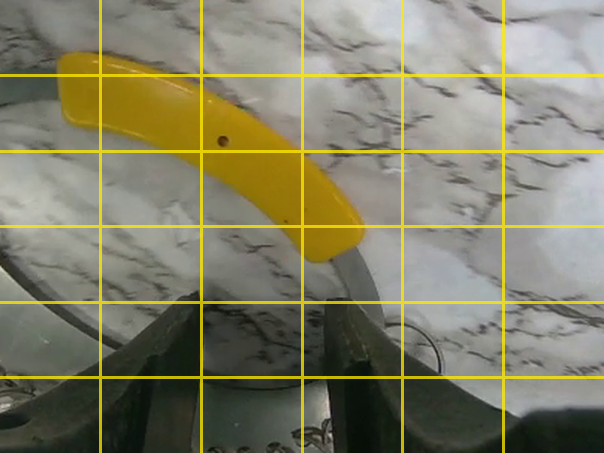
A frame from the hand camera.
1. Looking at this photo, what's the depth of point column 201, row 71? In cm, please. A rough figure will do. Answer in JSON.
{"result_cm": 14}
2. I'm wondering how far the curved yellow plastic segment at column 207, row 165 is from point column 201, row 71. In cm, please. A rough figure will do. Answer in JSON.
{"result_cm": 2}
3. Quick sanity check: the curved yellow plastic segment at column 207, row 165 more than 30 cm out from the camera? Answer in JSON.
{"result": false}
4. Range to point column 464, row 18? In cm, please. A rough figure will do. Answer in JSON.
{"result_cm": 14}
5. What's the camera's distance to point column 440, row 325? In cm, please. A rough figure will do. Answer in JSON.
{"result_cm": 16}
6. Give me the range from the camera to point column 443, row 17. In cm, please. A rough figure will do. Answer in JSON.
{"result_cm": 14}
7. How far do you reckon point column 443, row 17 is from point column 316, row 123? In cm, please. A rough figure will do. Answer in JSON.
{"result_cm": 4}
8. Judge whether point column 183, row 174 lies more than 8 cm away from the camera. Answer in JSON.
{"result": true}
